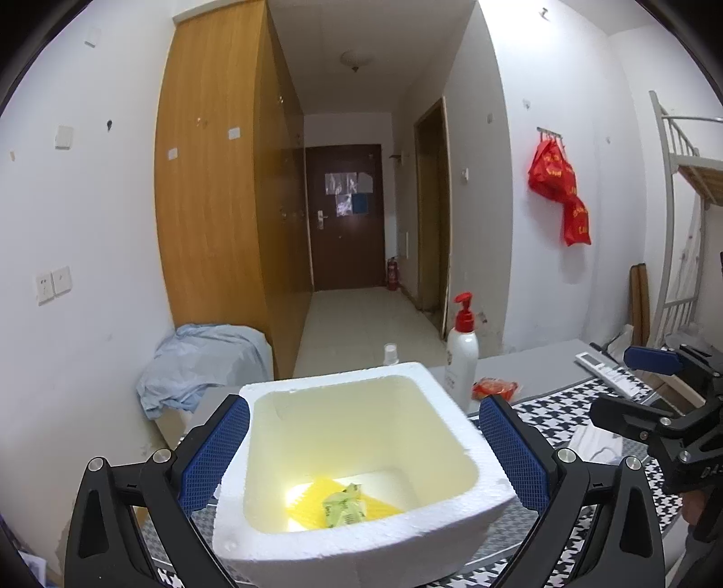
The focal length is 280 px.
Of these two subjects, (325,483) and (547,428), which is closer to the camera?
(325,483)

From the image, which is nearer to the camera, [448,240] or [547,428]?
[547,428]

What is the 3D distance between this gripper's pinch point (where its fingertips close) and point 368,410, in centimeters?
14.4

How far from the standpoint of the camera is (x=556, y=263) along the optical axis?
1308 mm

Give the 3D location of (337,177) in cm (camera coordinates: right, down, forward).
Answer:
(-35.0, -183.8, 341.9)

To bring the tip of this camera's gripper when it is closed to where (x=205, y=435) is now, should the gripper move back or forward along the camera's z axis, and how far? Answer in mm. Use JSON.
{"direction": "back", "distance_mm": 54}

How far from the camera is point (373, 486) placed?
0.920 feet

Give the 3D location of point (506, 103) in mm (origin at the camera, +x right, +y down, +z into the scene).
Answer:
(739, -1089, 985)

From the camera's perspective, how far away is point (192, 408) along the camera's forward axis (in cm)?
90.3

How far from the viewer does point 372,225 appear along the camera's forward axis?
3695 mm

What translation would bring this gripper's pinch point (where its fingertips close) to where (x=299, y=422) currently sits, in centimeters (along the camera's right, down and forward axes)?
(-6.1, 6.9, 11.9)

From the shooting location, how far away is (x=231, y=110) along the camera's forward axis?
0.973 metres

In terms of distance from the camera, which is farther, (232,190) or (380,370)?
(232,190)

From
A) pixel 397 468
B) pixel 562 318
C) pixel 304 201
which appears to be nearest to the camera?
pixel 397 468

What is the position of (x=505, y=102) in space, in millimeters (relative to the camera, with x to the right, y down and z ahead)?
(734, -1096, 982)

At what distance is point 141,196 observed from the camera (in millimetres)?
940

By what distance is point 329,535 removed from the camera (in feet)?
0.355

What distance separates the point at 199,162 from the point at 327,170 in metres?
2.630

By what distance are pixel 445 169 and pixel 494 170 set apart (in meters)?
0.761

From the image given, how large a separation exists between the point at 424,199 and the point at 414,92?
1.234 m

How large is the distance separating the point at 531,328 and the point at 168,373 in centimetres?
189.0

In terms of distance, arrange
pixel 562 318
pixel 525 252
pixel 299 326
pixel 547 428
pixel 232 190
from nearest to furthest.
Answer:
pixel 547 428, pixel 232 190, pixel 525 252, pixel 562 318, pixel 299 326

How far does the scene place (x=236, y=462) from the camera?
15.4 cm

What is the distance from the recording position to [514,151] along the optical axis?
1081mm

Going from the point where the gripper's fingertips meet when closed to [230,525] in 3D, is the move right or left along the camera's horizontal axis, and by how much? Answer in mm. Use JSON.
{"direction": "left", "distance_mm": 73}

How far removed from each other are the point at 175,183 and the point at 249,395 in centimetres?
140.1

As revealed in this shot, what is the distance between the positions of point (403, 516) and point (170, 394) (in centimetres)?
113.3
